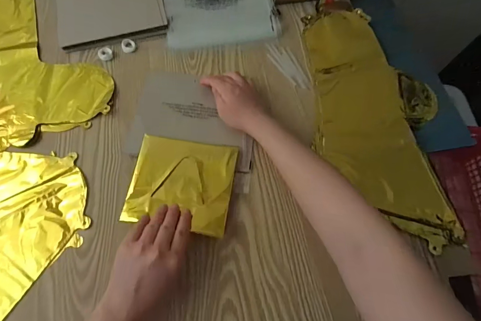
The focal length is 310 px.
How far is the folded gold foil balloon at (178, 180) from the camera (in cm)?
43.4
